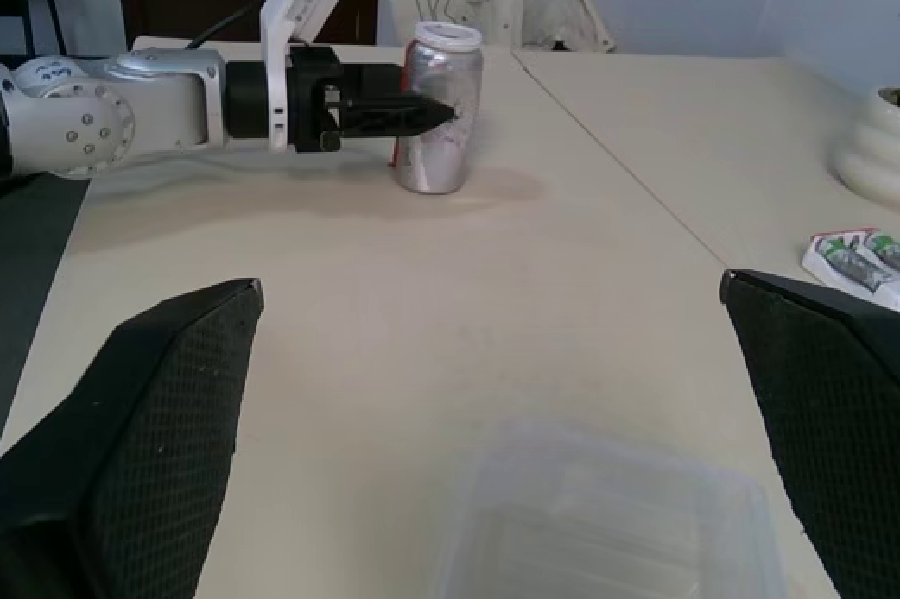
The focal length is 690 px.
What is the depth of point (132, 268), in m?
0.363
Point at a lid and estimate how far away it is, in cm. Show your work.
Pixel: (444, 37)
Opposite edges: (415, 30), (481, 43)
Size in pixels = √((481 − 415)² + (43 − 30)²) = 67 px
Actual size ≈ 4.2 cm
Distance = focal length × actual size / size in pixels = 690 × 4.2 / 67 = 43.3 cm
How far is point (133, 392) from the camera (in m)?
0.065
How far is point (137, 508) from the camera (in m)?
0.062
